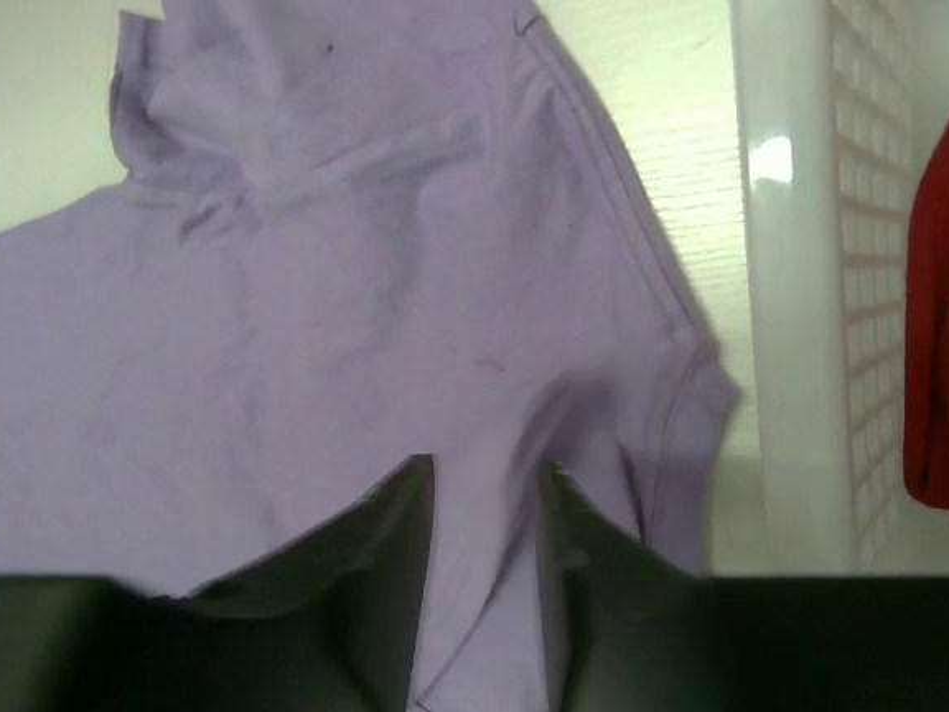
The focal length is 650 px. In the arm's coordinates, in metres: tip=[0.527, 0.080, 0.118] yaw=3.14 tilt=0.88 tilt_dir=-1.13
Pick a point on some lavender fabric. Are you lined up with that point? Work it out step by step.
Lavender fabric: pixel (379, 246)
Where the gripper would land if it went straight down: (620, 422)
Offset right in the picture ≈ -0.106 m
Offset up in the picture ≈ 0.069 m
Picture right, in the arm's axes = (cos(yaw), sin(yaw)) = (cos(3.14), sin(3.14)) = (-1.000, 0.002)
Picture up, in the arm's axes = (-sin(yaw), cos(yaw)) = (-0.002, -1.000)
Move = offset right × picture right + offset up × picture up = -0.106 × (-1.000, 0.002) + 0.069 × (-0.002, -1.000) = (0.106, -0.069) m
Goal = tip + move = (0.527, 0.080) + (0.106, -0.069) = (0.633, 0.011) m
Length of the move = √(0.106² + (-0.069)²) = 0.126 m
Lined up (within 0.02 m)? 0.126 ≥ 0.02, so no
